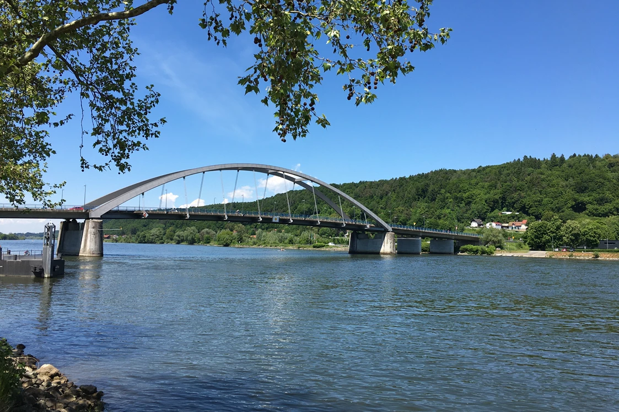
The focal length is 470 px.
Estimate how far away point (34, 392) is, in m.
7.97
